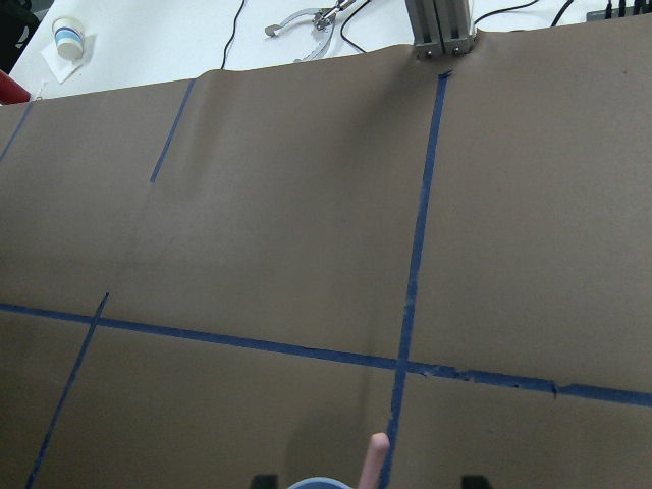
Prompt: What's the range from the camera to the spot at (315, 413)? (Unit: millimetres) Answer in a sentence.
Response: The camera sees the spot at (315, 413) at a depth of 440 mm.

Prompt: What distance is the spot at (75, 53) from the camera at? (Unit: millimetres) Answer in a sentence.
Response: Looking through the camera, the spot at (75, 53) is about 1124 mm away.

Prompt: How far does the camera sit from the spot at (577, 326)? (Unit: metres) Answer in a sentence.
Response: From the lens, the spot at (577, 326) is about 0.389 m away.

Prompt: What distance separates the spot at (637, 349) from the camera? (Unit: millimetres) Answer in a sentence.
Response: The camera is separated from the spot at (637, 349) by 365 mm.

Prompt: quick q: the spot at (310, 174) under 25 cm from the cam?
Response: no

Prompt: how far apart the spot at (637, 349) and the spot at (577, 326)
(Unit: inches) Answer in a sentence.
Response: The spot at (577, 326) lies at a distance from the spot at (637, 349) of about 1.7 in.

